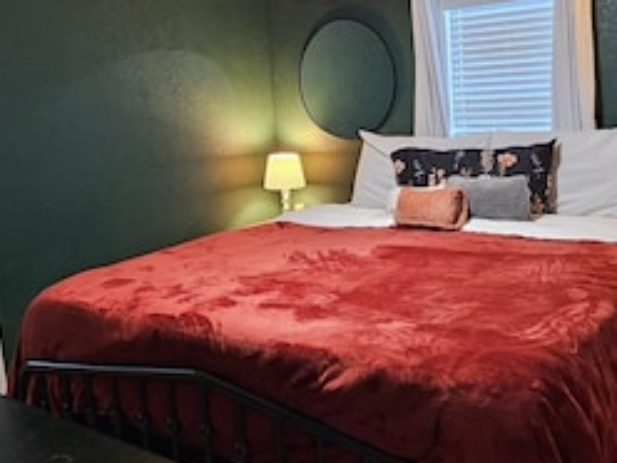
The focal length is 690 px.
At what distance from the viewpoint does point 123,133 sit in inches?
155

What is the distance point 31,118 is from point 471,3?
90.3 inches

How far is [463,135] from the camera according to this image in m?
3.53

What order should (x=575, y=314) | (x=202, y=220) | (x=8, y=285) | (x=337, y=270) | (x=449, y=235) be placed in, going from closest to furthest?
(x=575, y=314) → (x=337, y=270) → (x=449, y=235) → (x=8, y=285) → (x=202, y=220)

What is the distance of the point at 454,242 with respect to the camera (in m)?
2.71

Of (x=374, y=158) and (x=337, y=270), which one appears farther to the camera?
(x=374, y=158)

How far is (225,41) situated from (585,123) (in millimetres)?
2304

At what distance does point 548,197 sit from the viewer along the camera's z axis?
3040mm

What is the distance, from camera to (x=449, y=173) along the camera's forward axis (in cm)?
327

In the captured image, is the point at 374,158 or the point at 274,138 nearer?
the point at 374,158

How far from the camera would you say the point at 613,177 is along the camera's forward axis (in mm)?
2894

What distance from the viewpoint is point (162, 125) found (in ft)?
13.5

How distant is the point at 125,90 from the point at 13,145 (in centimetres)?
67

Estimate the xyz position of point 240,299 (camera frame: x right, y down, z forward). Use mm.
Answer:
(-188, 200, 2128)

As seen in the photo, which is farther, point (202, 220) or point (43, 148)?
point (202, 220)

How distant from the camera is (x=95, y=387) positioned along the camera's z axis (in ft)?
7.17

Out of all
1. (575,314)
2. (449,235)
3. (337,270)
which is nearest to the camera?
(575,314)

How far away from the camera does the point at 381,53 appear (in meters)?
4.01

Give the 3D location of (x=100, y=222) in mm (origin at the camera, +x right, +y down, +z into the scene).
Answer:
(-1067, -57, 3892)

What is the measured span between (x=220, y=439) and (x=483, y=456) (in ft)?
2.62

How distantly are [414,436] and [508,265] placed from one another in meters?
1.01

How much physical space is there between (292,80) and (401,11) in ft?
3.13

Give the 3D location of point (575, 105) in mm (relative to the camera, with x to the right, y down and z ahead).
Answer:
(1324, -620, 3196)
